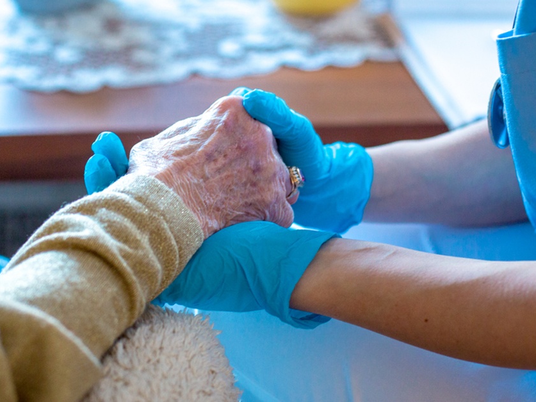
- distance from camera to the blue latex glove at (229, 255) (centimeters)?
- 54.7 centimeters from the camera.
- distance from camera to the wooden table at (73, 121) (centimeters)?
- 87.6 centimeters from the camera.
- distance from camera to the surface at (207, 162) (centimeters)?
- 58.5 centimeters from the camera.
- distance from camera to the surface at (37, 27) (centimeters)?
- 105.4 centimeters from the camera.
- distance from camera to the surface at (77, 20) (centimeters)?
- 106.5 centimeters from the camera.
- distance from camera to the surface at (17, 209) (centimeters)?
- 115.7 centimeters from the camera.
